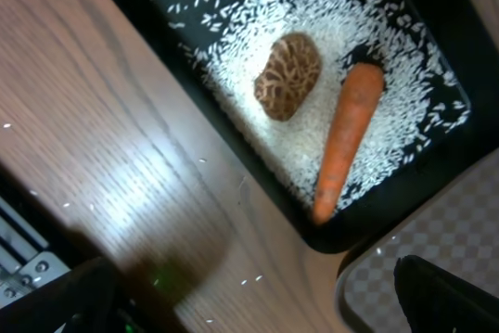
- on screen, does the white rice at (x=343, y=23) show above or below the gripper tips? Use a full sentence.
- In the 2D image, the white rice at (x=343, y=23) is above the gripper tips.
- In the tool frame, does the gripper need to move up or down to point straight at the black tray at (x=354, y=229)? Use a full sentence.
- For pointing at the black tray at (x=354, y=229), the required vertical shift in the gripper's own frame is down.
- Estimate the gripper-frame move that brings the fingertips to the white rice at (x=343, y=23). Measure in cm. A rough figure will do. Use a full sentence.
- Using the gripper's own axes, the move from the fingertips to the white rice at (x=343, y=23) is 7 cm right, 7 cm up and 19 cm forward.
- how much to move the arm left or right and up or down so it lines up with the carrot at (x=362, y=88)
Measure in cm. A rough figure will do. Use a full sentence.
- Depth aside, aligning with the carrot at (x=362, y=88) needs a move of 8 cm right and 3 cm up.
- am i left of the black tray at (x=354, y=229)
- Yes
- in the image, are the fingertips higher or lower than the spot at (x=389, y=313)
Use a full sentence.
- In the image, the fingertips appear higher than the spot at (x=389, y=313).
